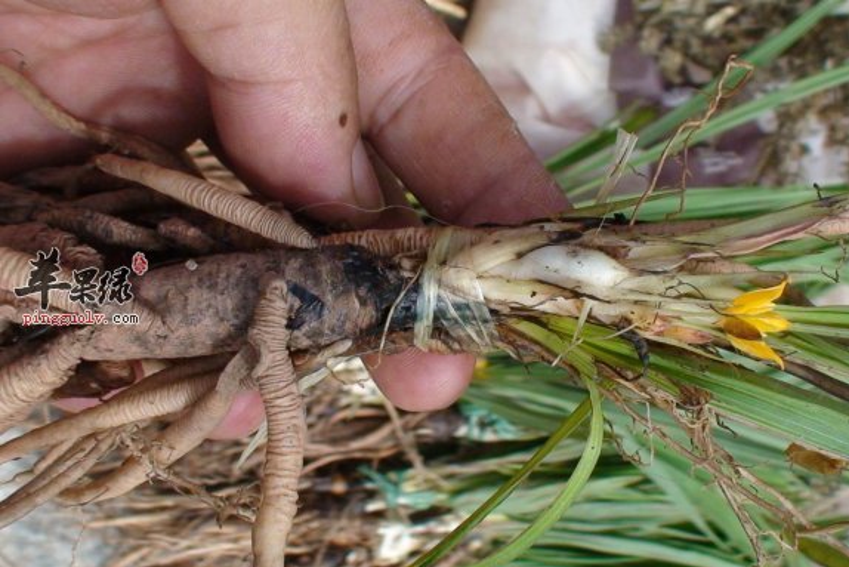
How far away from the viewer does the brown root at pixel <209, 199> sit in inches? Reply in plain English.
Looking through the camera, the brown root at pixel <209, 199> is about 7 inches away.
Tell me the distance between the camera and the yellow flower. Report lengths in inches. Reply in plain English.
In camera coordinates, the yellow flower has a depth of 6 inches.
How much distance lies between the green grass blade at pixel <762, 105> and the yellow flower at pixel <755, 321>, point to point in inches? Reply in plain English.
distance from the green grass blade at pixel <762, 105> to the yellow flower at pixel <755, 321> is roughly 3 inches
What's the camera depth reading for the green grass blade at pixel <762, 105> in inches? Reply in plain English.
The camera sees the green grass blade at pixel <762, 105> at a depth of 9 inches.
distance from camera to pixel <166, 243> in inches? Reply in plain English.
Along the camera's viewing axis, pixel <166, 243> is 7 inches out.
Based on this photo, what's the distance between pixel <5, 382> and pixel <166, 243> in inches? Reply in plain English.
Pixel <5, 382> and pixel <166, 243> are 1 inch apart.
